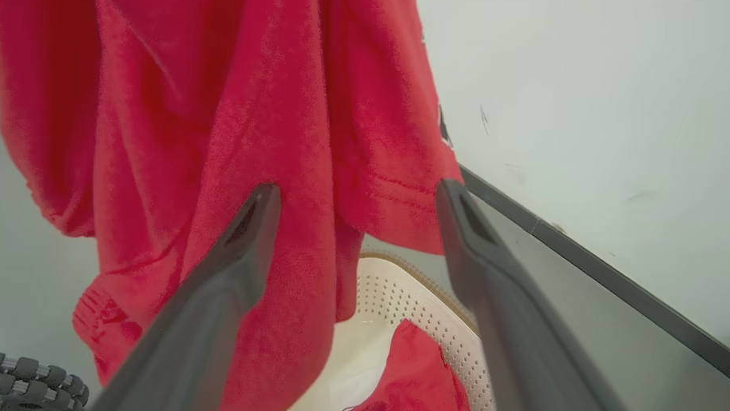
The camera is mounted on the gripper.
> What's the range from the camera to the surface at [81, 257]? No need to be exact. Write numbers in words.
Six hundred thirteen millimetres.
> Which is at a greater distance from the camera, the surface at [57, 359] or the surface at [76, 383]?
The surface at [57, 359].
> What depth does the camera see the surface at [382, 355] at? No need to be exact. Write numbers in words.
Five hundred thirty-nine millimetres.
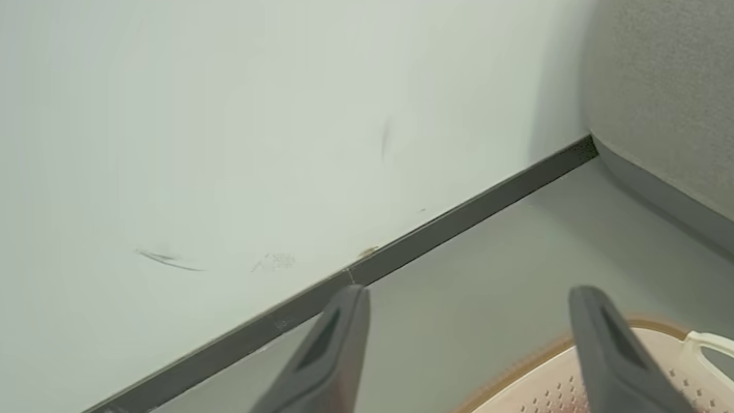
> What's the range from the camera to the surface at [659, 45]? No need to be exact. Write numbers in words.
Four hundred forty-one millimetres.
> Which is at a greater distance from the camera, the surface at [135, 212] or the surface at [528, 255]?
The surface at [528, 255].
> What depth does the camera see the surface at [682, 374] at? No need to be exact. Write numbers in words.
Three hundred thirty-four millimetres.
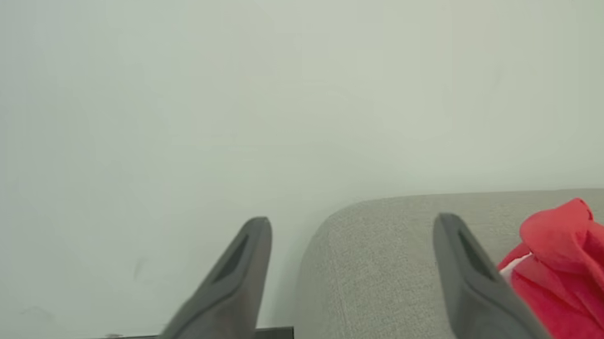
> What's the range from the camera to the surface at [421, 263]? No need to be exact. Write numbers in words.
Three hundred fifty-nine millimetres.
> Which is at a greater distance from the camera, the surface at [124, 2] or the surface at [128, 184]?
The surface at [128, 184].
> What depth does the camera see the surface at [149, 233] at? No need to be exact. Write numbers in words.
Five hundred eighty-seven millimetres.
